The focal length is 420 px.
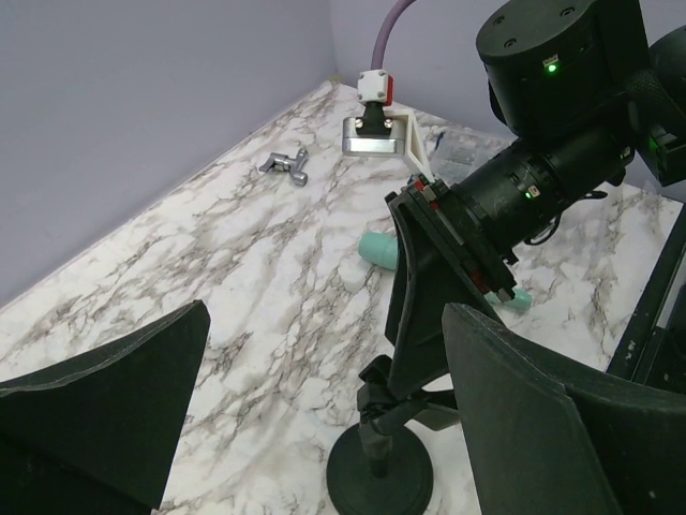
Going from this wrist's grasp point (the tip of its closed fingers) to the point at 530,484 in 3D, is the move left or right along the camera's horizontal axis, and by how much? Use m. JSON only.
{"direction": "right", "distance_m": 0.043}

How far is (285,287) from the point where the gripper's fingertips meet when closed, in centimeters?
45.2

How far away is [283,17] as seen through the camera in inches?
30.62

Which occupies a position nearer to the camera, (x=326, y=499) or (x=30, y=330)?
(x=326, y=499)

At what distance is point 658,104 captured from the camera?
0.215 metres

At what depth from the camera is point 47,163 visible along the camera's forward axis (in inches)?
22.66

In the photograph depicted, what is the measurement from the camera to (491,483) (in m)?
0.104

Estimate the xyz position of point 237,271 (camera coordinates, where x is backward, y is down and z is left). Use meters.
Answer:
(-0.617, 0.014, 0.159)

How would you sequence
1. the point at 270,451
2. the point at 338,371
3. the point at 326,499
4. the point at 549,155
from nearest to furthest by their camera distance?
1. the point at 549,155
2. the point at 326,499
3. the point at 270,451
4. the point at 338,371

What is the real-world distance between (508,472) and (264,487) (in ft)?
1.338

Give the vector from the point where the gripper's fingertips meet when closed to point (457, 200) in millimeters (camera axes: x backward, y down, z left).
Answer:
(-101, -56, -73)

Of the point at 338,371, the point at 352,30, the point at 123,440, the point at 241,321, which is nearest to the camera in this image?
the point at 123,440

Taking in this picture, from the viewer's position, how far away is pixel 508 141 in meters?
0.759

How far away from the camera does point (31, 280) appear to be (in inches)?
24.83

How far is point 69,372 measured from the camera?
0.086 metres

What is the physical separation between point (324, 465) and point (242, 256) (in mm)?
323

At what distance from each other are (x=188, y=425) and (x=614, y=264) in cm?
59.1

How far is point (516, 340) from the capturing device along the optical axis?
4.16 inches

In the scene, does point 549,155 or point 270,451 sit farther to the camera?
point 270,451

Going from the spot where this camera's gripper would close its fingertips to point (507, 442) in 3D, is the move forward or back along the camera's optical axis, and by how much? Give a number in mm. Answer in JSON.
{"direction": "back", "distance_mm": 56}

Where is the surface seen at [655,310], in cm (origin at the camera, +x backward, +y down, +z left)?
(-52.7, 6.1, -39.3)

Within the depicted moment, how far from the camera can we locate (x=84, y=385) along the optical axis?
8.0 centimetres

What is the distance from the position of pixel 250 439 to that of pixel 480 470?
16.03 inches

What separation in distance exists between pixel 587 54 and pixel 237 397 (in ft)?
1.527

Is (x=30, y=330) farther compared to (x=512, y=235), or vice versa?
(x=30, y=330)

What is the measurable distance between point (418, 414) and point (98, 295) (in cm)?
53.3

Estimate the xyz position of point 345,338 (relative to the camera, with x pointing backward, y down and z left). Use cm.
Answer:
(-53.6, 9.6, 0.0)
